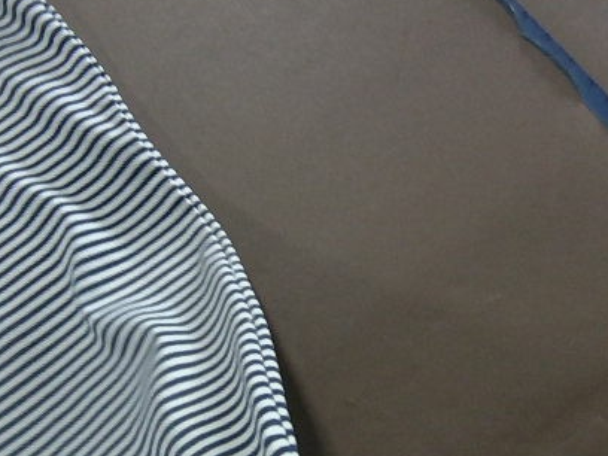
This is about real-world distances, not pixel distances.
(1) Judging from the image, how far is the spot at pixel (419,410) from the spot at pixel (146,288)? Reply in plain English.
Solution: The estimated distance from the spot at pixel (146,288) to the spot at pixel (419,410) is 12.9 cm.
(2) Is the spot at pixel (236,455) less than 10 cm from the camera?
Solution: no
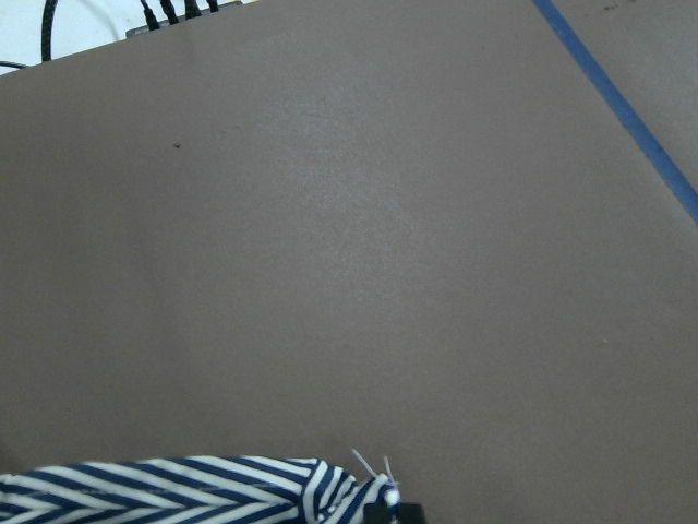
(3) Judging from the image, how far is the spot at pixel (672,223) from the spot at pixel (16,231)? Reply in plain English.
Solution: The estimated distance from the spot at pixel (16,231) to the spot at pixel (672,223) is 29.8 cm.
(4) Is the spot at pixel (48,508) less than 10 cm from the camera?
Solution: no
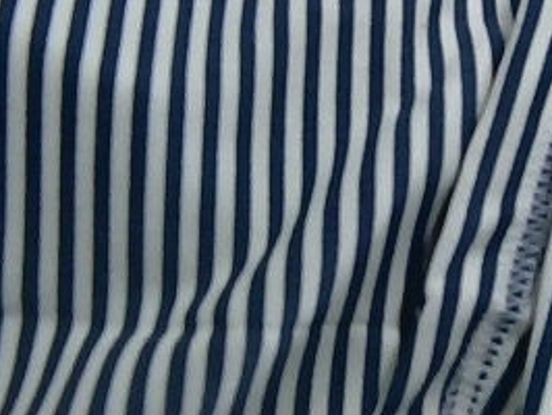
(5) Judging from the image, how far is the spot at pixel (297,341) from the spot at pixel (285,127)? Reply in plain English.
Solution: The estimated distance from the spot at pixel (285,127) to the spot at pixel (297,341) is 4.1 cm.
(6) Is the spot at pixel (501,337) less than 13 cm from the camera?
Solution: no
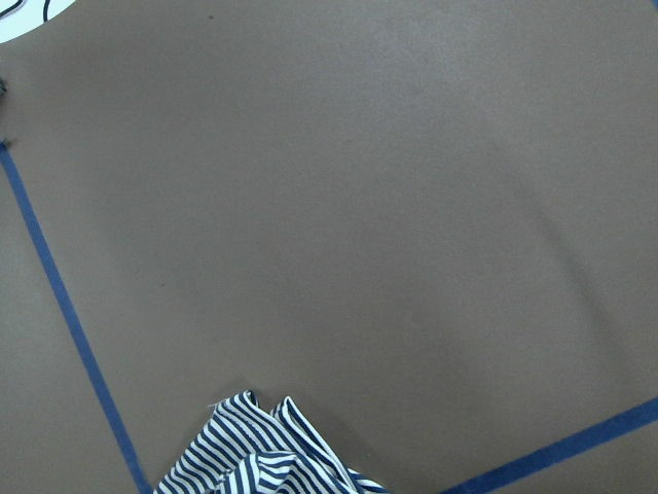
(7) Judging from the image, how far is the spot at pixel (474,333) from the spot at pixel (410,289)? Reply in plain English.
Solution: The estimated distance from the spot at pixel (410,289) to the spot at pixel (474,333) is 4.1 cm.
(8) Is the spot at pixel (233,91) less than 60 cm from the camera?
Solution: yes
